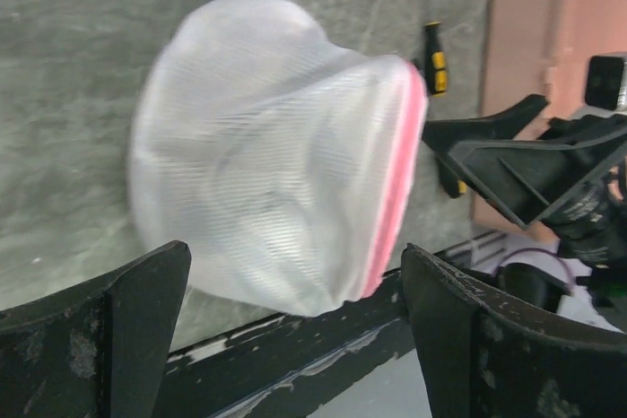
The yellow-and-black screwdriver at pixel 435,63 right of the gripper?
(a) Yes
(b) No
a
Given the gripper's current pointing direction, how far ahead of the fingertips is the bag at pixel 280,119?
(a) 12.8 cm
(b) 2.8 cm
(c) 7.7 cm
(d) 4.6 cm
c
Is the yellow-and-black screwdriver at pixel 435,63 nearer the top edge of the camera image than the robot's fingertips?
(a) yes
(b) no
a
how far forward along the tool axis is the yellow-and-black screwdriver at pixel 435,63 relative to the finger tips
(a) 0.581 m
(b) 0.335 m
b
